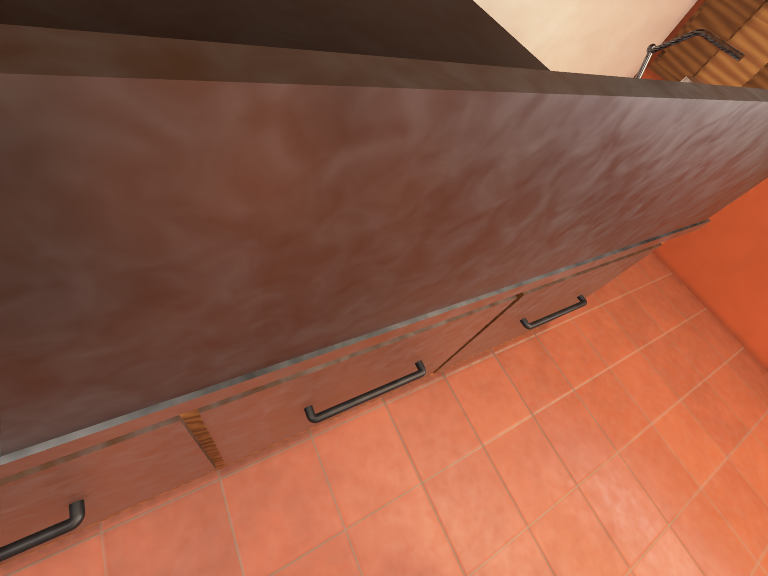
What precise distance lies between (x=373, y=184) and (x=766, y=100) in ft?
2.379

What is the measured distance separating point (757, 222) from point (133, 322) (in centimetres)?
330.8

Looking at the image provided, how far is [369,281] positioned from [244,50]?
0.972 ft

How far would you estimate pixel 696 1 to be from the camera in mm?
2266

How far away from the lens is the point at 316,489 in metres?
1.265

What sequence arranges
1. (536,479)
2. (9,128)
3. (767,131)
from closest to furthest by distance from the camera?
(9,128) < (767,131) < (536,479)

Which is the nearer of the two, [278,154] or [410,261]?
[278,154]

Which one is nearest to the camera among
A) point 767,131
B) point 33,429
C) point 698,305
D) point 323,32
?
point 323,32

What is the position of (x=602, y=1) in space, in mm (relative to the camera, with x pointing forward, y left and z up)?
(1928, -1199, 1573)

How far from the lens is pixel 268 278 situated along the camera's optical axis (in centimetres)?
35.6

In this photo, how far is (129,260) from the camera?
10.12 inches

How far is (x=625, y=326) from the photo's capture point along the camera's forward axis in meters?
2.229

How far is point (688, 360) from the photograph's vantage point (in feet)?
7.298

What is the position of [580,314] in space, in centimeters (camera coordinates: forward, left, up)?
(216.9, -121.3, -16.4)

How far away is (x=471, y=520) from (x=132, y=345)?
143.8 centimetres

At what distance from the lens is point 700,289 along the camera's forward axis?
2602 millimetres

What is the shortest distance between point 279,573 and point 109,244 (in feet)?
4.221

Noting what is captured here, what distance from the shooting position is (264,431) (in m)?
0.963

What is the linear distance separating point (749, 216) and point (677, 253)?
458mm

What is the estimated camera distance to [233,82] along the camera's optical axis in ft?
0.619

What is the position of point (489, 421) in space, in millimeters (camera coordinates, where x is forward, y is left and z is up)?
(1603, -482, -609)

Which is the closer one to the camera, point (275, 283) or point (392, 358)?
point (275, 283)
